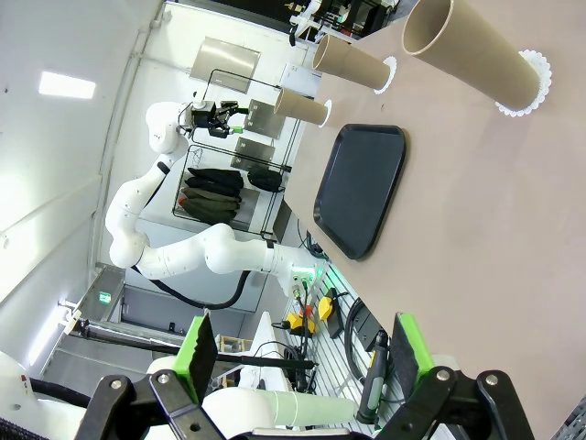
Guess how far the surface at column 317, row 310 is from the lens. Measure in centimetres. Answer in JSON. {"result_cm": 106.2}
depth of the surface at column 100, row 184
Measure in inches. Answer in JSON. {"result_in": 145.4}
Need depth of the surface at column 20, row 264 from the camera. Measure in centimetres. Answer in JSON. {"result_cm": 200.4}
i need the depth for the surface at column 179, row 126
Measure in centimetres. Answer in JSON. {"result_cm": 95.5}
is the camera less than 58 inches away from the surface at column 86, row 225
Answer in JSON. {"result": false}
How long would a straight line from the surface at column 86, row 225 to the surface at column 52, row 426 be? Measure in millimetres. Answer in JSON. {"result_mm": 4002}
